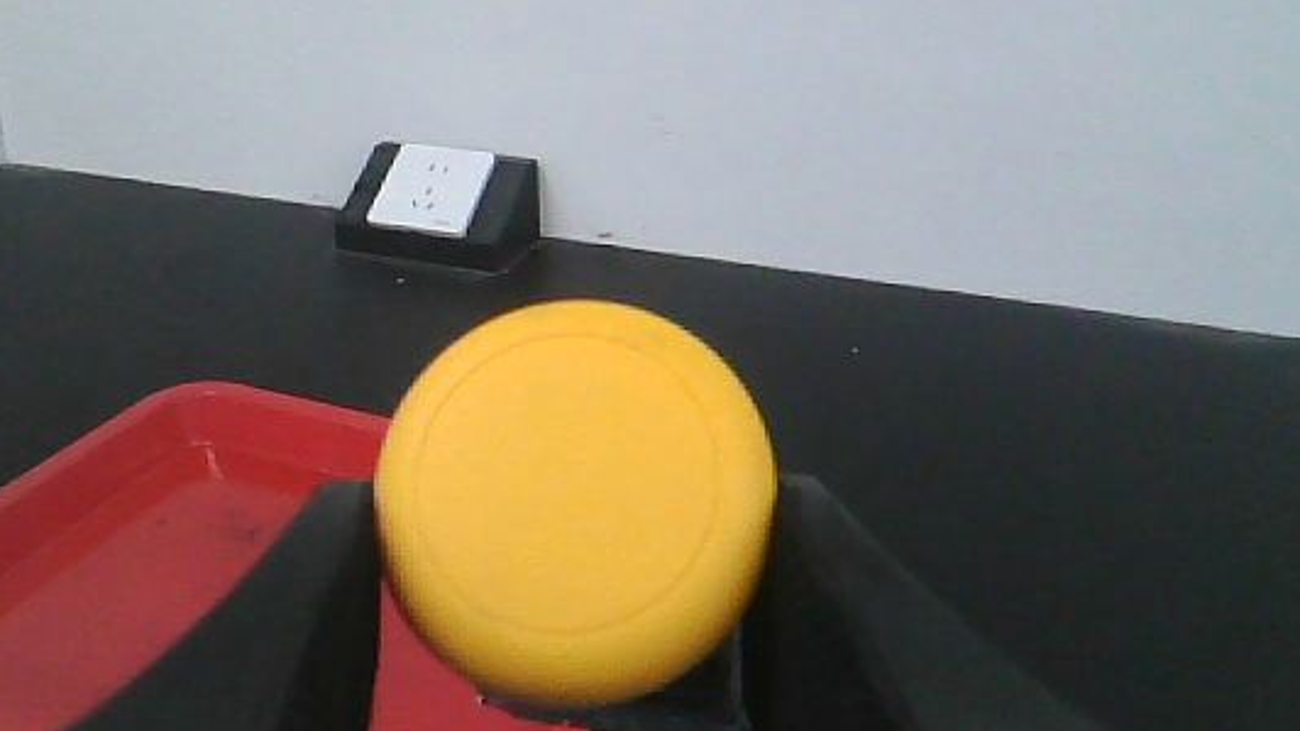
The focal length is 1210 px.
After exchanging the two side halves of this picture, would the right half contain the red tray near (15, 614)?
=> Yes.
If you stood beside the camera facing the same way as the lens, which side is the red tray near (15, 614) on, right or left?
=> Left.
